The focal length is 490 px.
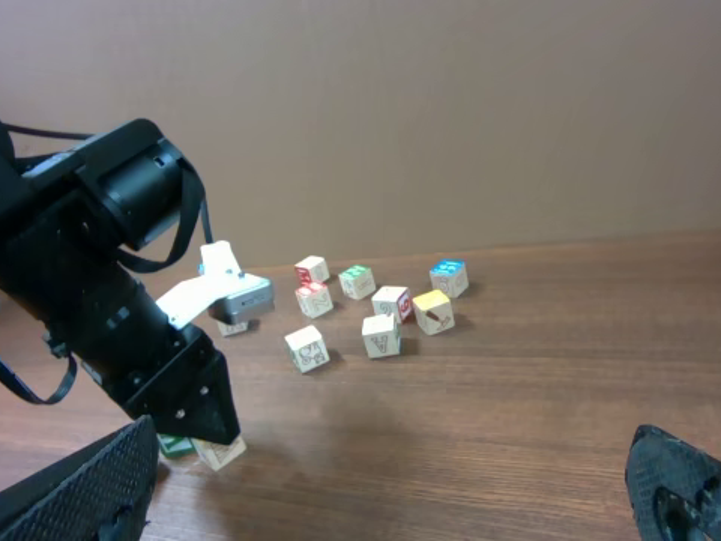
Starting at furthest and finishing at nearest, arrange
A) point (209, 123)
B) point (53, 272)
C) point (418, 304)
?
point (209, 123) → point (418, 304) → point (53, 272)

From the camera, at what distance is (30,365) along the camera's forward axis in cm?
64.5

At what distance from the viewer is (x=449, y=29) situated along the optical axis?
0.52m

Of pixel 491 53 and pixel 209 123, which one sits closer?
pixel 491 53

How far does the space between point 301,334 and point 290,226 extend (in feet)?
0.93

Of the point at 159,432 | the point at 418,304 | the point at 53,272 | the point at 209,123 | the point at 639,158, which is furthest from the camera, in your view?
the point at 209,123

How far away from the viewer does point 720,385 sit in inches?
12.54

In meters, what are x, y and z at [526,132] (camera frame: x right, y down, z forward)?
(0.189, -0.156, 0.541)

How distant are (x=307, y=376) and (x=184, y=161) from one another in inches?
9.11

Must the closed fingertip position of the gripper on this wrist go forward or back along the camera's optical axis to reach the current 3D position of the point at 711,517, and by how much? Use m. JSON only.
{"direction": "back", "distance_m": 0.027}

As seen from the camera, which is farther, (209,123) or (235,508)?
(209,123)

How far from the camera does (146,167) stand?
0.980ft

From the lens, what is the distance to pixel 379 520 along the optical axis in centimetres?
30.1

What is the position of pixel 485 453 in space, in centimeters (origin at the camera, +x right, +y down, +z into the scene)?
(8.5, 12.4, 32.4)

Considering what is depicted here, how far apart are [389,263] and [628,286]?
11.87 inches

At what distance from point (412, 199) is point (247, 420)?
34.4cm

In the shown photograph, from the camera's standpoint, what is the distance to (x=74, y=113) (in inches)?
30.25

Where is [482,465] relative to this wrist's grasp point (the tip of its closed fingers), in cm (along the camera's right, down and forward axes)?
(7.5, 9.4, 22.1)

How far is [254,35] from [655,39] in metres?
0.45

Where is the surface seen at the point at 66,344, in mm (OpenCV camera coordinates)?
(-172, 44, 296)

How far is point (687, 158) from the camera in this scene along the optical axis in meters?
0.49

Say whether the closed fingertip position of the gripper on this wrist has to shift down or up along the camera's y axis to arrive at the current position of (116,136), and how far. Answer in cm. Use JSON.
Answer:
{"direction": "up", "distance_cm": 11.3}

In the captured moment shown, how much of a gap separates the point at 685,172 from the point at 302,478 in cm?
48.9

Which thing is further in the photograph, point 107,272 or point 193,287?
point 193,287

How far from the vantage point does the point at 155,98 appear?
0.70m

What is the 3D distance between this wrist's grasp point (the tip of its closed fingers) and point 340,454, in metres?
0.28

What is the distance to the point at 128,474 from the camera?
8.7cm
